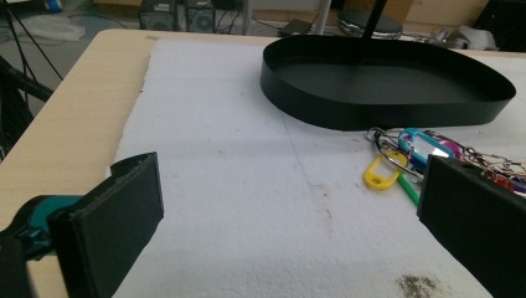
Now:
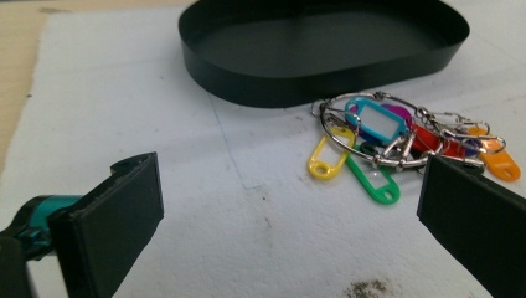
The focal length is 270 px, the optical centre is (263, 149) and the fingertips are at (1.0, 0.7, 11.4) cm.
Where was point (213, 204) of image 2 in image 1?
[283, 191]
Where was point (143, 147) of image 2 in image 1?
[226, 140]
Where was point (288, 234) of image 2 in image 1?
[346, 225]
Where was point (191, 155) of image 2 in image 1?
[265, 153]
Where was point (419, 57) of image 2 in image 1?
[465, 106]
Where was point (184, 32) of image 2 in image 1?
[266, 59]
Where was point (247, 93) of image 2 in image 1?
[314, 113]
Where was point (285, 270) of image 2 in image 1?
[344, 252]
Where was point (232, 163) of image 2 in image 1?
[298, 164]
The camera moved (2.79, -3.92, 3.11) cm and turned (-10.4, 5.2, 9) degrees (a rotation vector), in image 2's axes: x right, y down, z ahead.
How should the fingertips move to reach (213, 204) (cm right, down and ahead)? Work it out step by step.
Same point in image 1: (283, 191)
Lens distortion: small
Corrected for the turn = (283, 191) rotated by (10.4, -5.2, -9) degrees = (261, 140)
Shift in y = 140 − 204 = -64 px
Pixels from centre = 140 − 149 = -9 px
Depth = (focal length × move down − pixels from centre × move ahead) ÷ shift = (270 × (-3.92) − (-9) × 3.11) ÷ (-64) = (-1058.4 − (-27.99)) ÷ (-64) = -1030.41 ÷ (-64) = 16.1 cm
Right of the camera = (x − centre x) × depth ÷ focal length = (213 − 263) × 16.1 ÷ 270 = -3.0 cm
Down from the camera = (y − centre y) × depth ÷ focal length = (204 − 149) × 16.1 ÷ 270 = 3.3 cm
Offset = (right, down, depth) − fingertips = (-3.0, 3.3, 16.1) − (1.0, 0.7, 11.4) = (-4.0, 2.6, 4.7) cm
Between the fingers? no
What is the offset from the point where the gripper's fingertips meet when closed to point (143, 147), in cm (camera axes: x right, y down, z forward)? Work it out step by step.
Same point in image 1: (226, 140)
Lens distortion: small
Corrected for the turn = (226, 140) rotated by (10.4, -5.2, -9) degrees = (195, 98)
Shift in x = 195 − 143 = 52 px
Pixels from centre = 195 − 263 = -68 px
Depth = (focal length × move right − pixels from centre × move ahead) ÷ shift = (270 × 2.79 − (-68) × 3.11) ÷ 52 = (753.3 − (-211.48)) ÷ 52 = 964.78 ÷ 52 = 18.6 cm
Right of the camera = (x − centre x) × depth ÷ focal length = (143 − 263) × 18.6 ÷ 270 = -8.3 cm
Down from the camera = (y − centre y) × depth ÷ focal length = (147 − 149) × 18.6 ÷ 270 = -0.1 cm
Offset = (right, down, depth) − fingertips = (-8.3, -0.1, 18.6) − (1.0, 0.7, 11.4) = (-9.3, -0.8, 7.2) cm
Between the fingers? no
